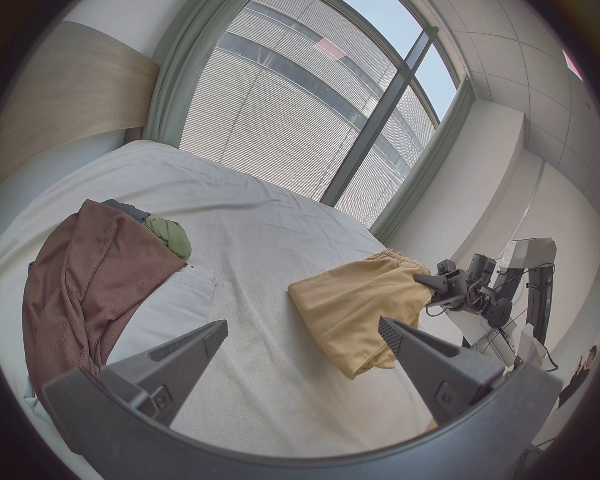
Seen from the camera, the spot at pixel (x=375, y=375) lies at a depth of 0.280 m.
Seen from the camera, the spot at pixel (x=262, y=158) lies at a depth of 1.164 m.
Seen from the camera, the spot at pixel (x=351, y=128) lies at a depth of 1.245 m.
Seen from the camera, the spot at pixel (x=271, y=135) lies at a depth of 1.082 m.
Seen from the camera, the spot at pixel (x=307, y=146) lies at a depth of 1.229 m.
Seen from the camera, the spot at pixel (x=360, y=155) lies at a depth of 1.310 m.
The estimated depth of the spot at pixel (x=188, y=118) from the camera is 0.781 m.
